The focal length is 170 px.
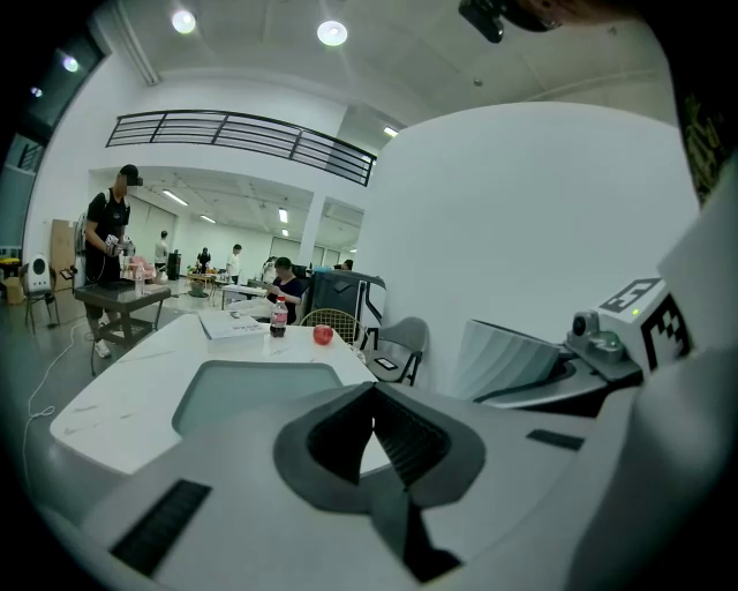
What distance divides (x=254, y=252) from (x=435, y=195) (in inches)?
220.93

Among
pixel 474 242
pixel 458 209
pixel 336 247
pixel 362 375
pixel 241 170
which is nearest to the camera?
pixel 362 375

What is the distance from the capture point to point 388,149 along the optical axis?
8.679ft

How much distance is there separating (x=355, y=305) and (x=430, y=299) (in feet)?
2.162

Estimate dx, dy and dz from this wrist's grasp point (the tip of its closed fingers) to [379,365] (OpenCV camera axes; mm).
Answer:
(64, 447, 1100)

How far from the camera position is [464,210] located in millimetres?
1225

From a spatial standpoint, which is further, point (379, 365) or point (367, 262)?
point (367, 262)

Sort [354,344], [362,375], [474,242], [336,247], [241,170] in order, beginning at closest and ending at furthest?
[362,375] → [474,242] → [354,344] → [241,170] → [336,247]

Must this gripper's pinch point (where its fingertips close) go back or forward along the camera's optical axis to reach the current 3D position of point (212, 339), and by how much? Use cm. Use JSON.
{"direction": "forward", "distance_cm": 27.0}

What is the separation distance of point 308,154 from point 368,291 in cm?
298.1

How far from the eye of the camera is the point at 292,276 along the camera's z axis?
1.888 m

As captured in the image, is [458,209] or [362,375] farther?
[458,209]

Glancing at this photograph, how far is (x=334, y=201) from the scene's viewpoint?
9.417 feet

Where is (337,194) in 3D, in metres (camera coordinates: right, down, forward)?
(-0.576, -1.797, 2.785)

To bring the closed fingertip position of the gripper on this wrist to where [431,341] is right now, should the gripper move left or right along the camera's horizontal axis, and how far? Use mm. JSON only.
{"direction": "right", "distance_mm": 496}

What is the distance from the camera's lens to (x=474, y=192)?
1.141 m

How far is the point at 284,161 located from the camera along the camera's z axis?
7.706 feet

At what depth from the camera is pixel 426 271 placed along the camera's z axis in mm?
1524

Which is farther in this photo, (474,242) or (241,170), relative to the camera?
(241,170)

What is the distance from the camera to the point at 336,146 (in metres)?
2.762

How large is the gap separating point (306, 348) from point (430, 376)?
109.5 cm

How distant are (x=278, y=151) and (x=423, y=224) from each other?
2.983 m

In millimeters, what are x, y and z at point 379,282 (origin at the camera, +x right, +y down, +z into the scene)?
(98, -139, 1698)

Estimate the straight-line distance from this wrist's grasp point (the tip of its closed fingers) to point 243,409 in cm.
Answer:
32.5

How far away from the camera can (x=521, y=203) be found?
0.818 m

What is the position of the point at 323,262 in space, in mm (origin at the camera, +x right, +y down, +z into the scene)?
(-1460, -1061, 5304)

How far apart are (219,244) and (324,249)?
359.6cm
